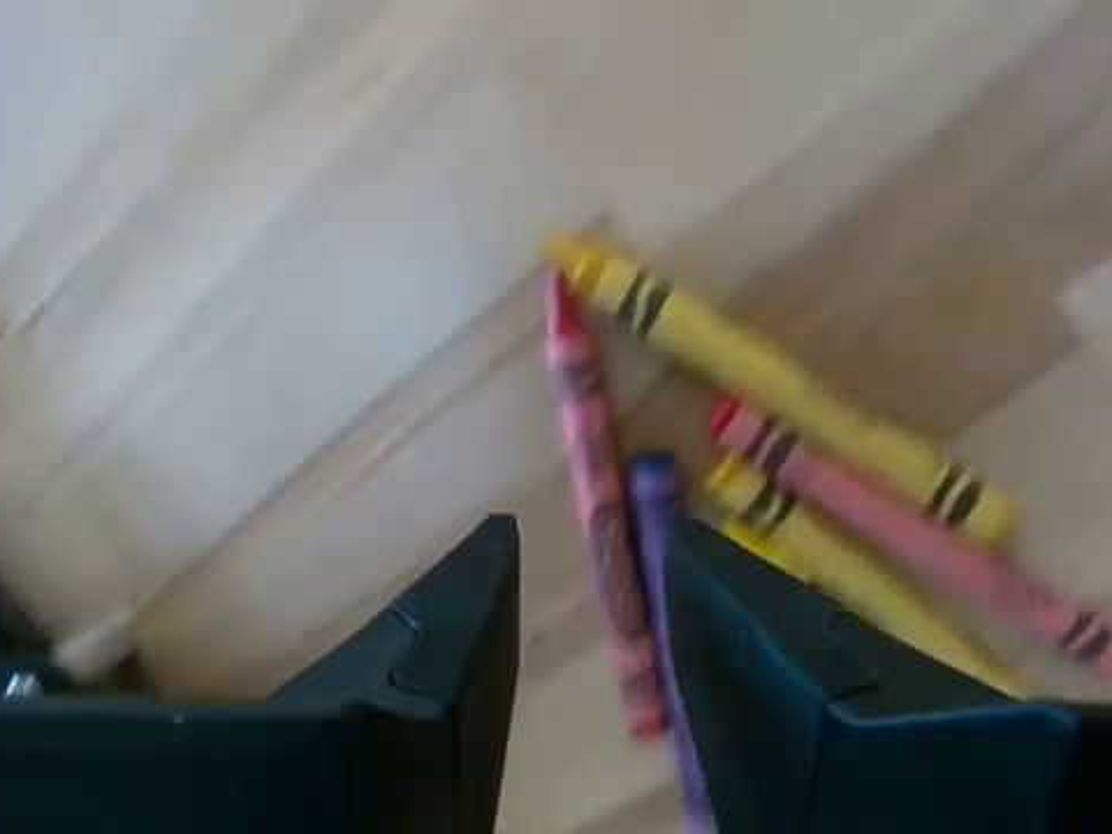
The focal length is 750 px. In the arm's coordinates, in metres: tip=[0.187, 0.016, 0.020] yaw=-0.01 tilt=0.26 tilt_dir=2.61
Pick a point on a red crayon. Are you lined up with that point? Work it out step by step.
Red crayon: pixel (584, 408)
Where the gripper would land: (624, 489)
Offset right in the picture ≈ -0.007 m
Offset up in the picture ≈ 0.016 m
Picture right, in the arm's axes = (cos(yaw), sin(yaw)) = (cos(-0.01), sin(-0.01)) = (1.000, -0.010)
Picture up, in the arm's axes = (-sin(yaw), cos(yaw)) = (0.010, 1.000)
Move = offset right × picture right + offset up × picture up = -0.007 × (1.000, -0.010) + 0.016 × (0.010, 1.000) = (-0.007, 0.016) m
New position = tip + move = (0.187, 0.016) + (-0.007, 0.016) = (0.180, 0.032) m
Distance to move = √((-0.007)² + 0.016²) = 0.017 m
Lined up (within 0.02 m)? 0.017 < 0.02, so yes
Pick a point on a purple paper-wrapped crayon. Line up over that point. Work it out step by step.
Purple paper-wrapped crayon: pixel (652, 466)
Where the gripper would land: (624, 489)
Offset right in the picture ≈ 0.005 m
Offset up in the picture ≈ 0.005 m
Picture right, in the arm's axes = (cos(yaw), sin(yaw)) = (cos(-0.01), sin(-0.01)) = (1.000, -0.010)
Picture up, in the arm's axes = (-sin(yaw), cos(yaw)) = (0.010, 1.000)
Move = offset right × picture right + offset up × picture up = 0.005 × (1.000, -0.010) + 0.005 × (0.010, 1.000) = (0.005, 0.005) m
New position = tip + move = (0.187, 0.016) + (0.005, 0.005) = (0.192, 0.021) m
Distance to move = √(0.005² + 0.005²) = 0.007 m
Lined up before moving (within 0.02 m)? 0.007 < 0.02, so yes
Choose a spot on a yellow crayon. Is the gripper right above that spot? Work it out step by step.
Yellow crayon: pixel (668, 316)
Where the gripper would land: (624, 489)
Offset right in the picture ≈ 0.007 m
Offset up in the picture ≈ 0.032 m
Picture right, in the arm's axes = (cos(yaw), sin(yaw)) = (cos(-0.01), sin(-0.01)) = (1.000, -0.010)
Picture up, in the arm's axes = (-sin(yaw), cos(yaw)) = (0.010, 1.000)
Move = offset right × picture right + offset up × picture up = 0.007 × (1.000, -0.010) + 0.032 × (0.010, 1.000) = (0.007, 0.032) m
New position = tip + move = (0.187, 0.016) + (0.007, 0.032) = (0.194, 0.048) m
Distance to move = √(0.007² + 0.032²) = 0.033 m
Lined up (within 0.02 m)? 0.033 ≥ 0.02, so no
